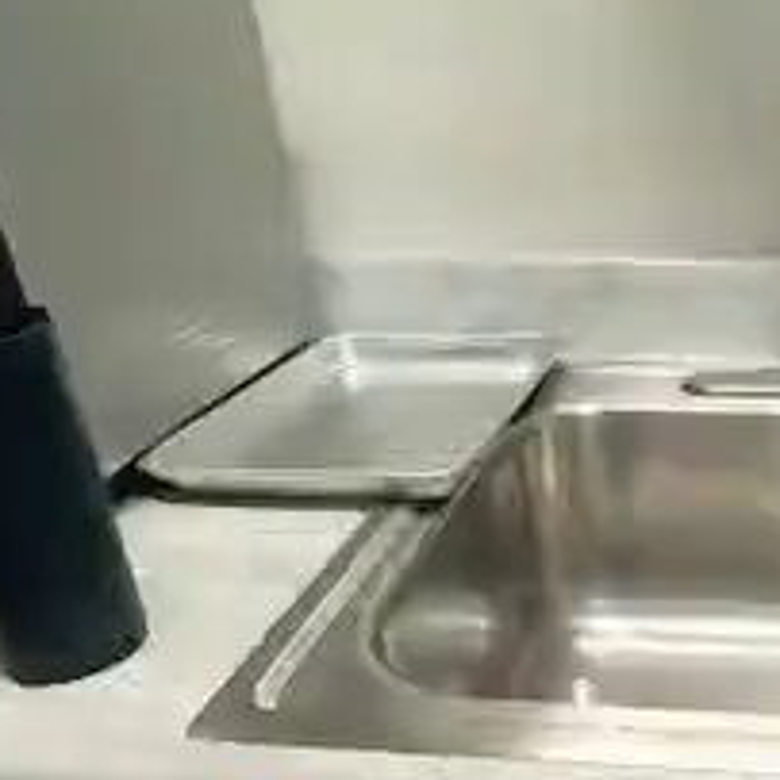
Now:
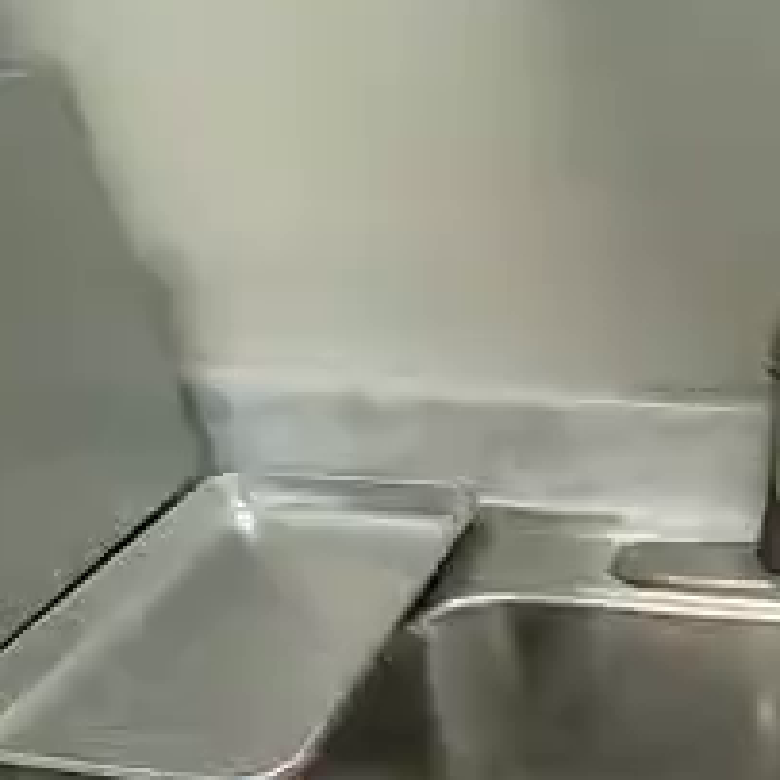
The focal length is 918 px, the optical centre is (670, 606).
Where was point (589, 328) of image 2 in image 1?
[653, 197]
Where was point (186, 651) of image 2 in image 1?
[336, 436]
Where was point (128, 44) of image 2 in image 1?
out of view
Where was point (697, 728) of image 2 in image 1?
[757, 519]
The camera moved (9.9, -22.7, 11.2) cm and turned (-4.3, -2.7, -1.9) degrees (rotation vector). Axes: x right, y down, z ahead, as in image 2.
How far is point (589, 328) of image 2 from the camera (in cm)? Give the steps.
Match in image 1: (653, 197)
Lens distortion: small
With the camera's turn undone = (653, 197) rotated by (4.3, 2.7, 1.9) degrees = (712, 112)
Parallax in y = 112 − 328 = -216 px
Pixels from centre = 112 − 606 = -494 px
Depth = (focal length × move down − pixels from centre × move ahead) ÷ parallax = (918 × (-22.7) − (-494) × 11.2) ÷ (-216) = (-20838.6 − (-5532.8)) ÷ (-216) = -15305.8 ÷ (-216) = 70.9 cm
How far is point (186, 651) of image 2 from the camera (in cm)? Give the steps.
Match in image 1: (336, 436)
Lens distortion: small
With the camera's turn undone = (336, 436) rotated by (4.3, 2.7, 1.9) degrees = (386, 357)
Parallax in y = 357 − 651 = -294 px
Pixels from centre = 357 − 606 = -249 px
Depth = (focal length × move down − pixels from centre × move ahead) ÷ parallax = (918 × (-22.7) − (-249) × 11.2) ÷ (-294) = (-20838.6 − (-2788.8)) ÷ (-294) = -18049.8 ÷ (-294) = 61.4 cm
